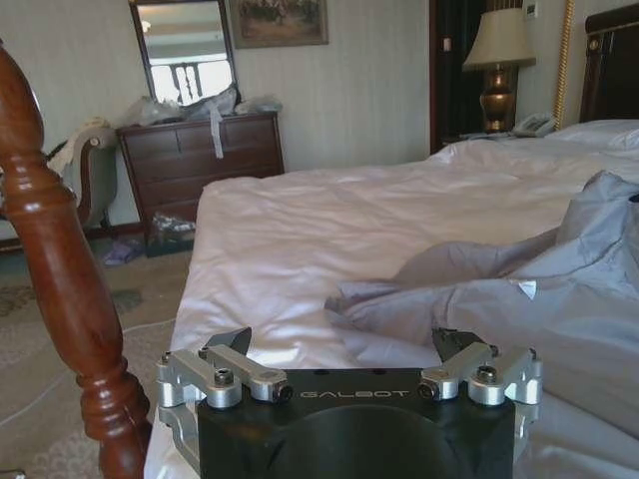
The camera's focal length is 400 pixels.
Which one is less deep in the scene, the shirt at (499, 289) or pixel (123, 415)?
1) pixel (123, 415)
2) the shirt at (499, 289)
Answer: 2
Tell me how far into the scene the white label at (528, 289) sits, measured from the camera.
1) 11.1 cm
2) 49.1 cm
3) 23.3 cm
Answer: 2
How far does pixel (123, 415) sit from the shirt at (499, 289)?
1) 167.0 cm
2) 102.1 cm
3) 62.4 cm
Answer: 3
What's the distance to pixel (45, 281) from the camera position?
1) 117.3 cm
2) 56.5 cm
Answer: 2
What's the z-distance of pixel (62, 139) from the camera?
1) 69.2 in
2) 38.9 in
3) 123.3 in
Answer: 3
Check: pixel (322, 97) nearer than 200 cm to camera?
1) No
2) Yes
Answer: 1
